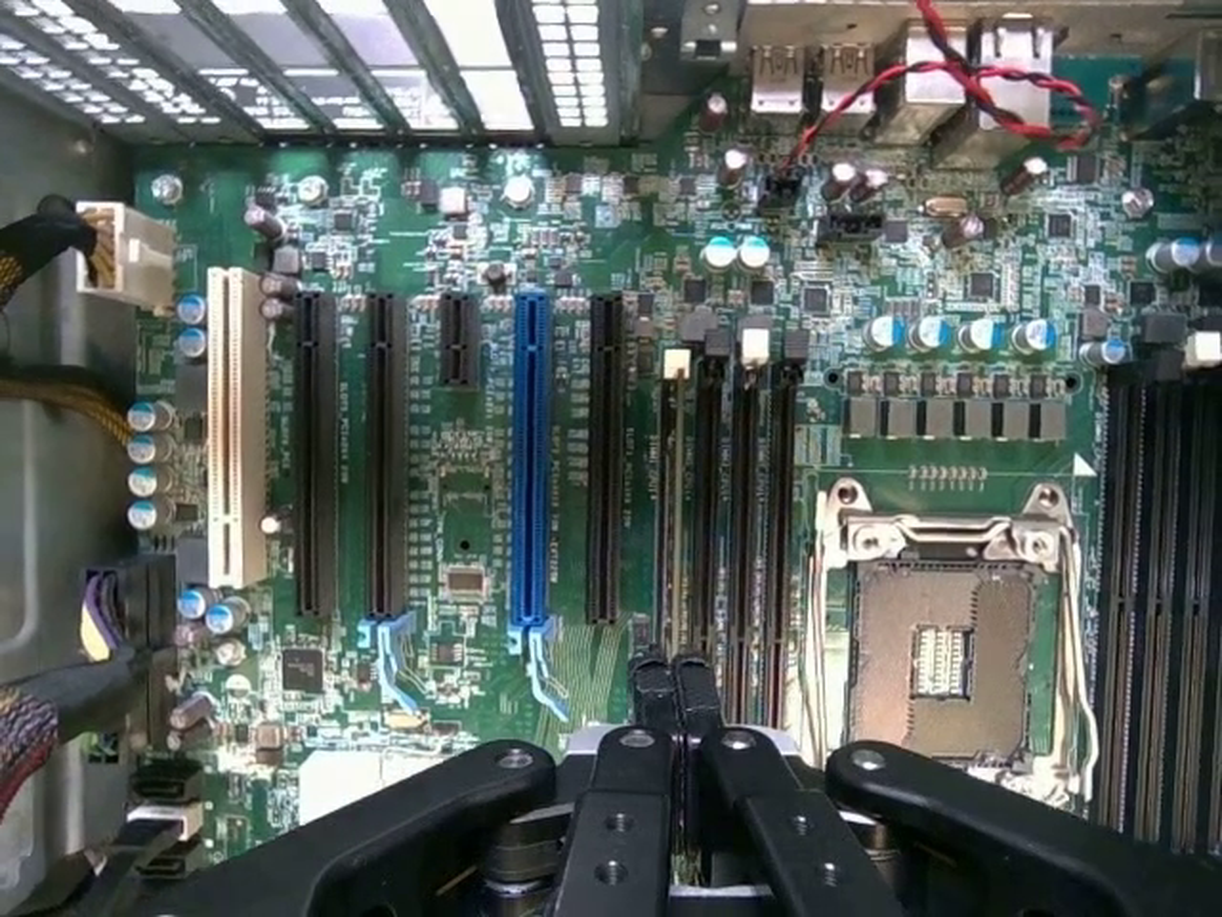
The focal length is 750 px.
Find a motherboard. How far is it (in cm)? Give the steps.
Location: (506, 419)
Endpoints: (133, 488), (1105, 432)
Apparent size = sqrt((1105 - 133)^2 + (488 - 432)^2) = 974 px
Actual size ≈ 27.1 cm
Distance from the camera = focal length * actual size / apparent size = 750 * 27.1 / 974 = 20.9 cm
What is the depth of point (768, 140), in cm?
20.7
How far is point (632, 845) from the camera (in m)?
0.080
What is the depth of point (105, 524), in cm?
20.9
